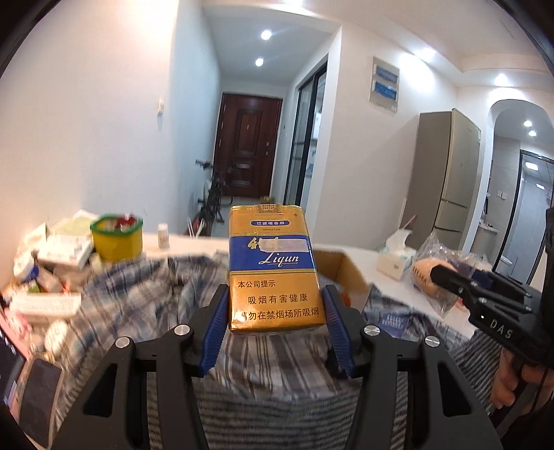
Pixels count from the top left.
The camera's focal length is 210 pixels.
**Question:** Width across the gold-and-blue cigarette pack near column 274, row 285, please. I need it in millimeters.
**Answer:** 50

**Question:** Can you tell me whether the gold-and-blue cigarette pack near column 274, row 285 or the small white bottle near column 162, row 228 is closer to the camera?
**Answer:** gold-and-blue cigarette pack

